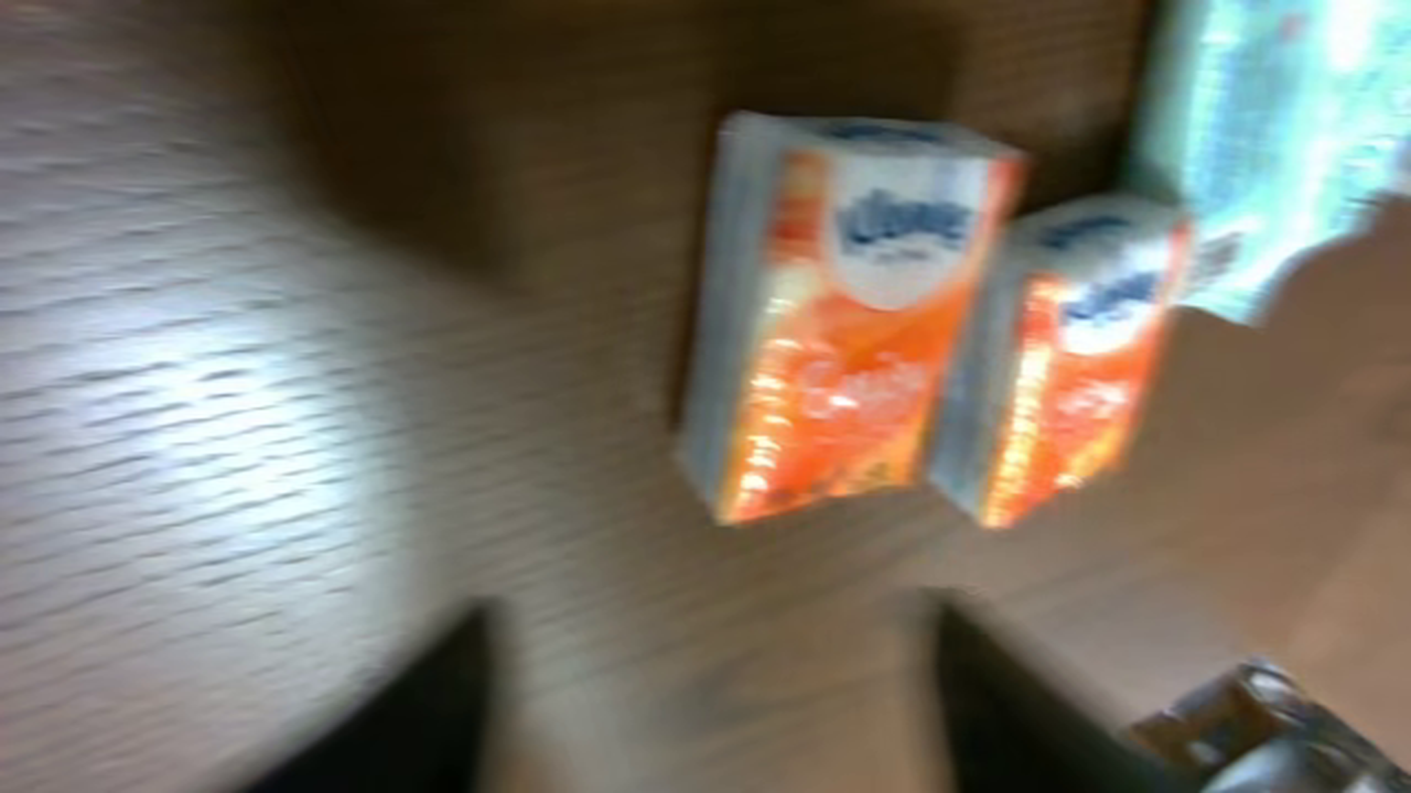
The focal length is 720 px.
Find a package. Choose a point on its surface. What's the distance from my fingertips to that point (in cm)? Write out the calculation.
Where the fingertips would meet: at (697, 656), depth ≈ 9.5 cm
Package: at (860, 201), depth ≈ 11.7 cm
Forward = object depth - fingertip depth = 11.7 - 9.5 = 2.2 cm
Right of the fingertips ≈ 2.7 cm
Down from the fingertips ≈ -6.6 cm
Distance = √(forward² + right² + down²) = √(2.2² + 2.7² + (-6.6)²) = 7.5 cm
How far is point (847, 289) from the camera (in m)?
0.125
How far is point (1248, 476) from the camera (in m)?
0.318
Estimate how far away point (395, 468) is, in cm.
13.5
